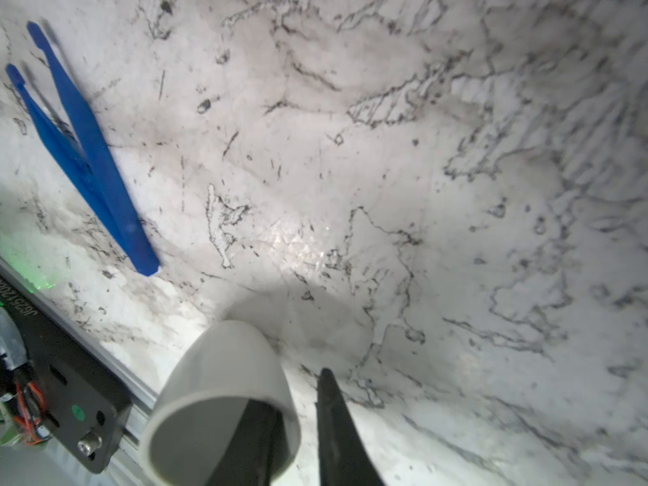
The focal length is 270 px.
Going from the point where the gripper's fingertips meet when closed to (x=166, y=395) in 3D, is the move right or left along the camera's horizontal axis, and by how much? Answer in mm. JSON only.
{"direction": "left", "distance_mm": 31}

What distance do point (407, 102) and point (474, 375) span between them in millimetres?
83

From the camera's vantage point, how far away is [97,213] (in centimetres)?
10.4

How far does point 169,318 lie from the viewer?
0.401 ft

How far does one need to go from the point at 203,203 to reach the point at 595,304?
12.5 centimetres

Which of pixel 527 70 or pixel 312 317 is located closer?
pixel 527 70

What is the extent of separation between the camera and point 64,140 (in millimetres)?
108

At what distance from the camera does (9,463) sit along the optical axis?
20.4 centimetres

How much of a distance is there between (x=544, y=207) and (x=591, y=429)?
6.4cm

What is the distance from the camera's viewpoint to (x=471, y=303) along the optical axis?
0.090 metres

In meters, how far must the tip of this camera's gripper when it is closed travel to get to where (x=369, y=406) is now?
0.034

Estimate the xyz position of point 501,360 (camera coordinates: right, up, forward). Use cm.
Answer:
(5.4, -3.4, 9.3)

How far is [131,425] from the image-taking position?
0.494ft

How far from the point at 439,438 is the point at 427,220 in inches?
2.93

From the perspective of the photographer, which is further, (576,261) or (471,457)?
(471,457)

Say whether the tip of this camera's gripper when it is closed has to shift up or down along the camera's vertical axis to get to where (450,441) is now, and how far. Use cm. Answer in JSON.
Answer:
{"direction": "down", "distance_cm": 1.8}

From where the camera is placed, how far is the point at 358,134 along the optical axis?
0.277 feet

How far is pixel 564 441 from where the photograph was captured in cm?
9.5

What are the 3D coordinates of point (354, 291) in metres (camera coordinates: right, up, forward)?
(0.010, -0.016, 0.098)

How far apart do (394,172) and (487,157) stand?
2.4 cm

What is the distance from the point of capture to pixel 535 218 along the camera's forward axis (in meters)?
0.081

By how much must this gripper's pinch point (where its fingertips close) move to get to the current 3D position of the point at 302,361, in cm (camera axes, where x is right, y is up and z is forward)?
(0.4, 0.3, 1.5)

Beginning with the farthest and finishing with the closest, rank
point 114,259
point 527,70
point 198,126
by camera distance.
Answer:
point 114,259 > point 198,126 > point 527,70

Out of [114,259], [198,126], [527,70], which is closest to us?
[527,70]

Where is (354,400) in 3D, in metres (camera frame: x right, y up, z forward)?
(0.011, -0.057, 0.109)

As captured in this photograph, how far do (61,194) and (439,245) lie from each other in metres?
0.171
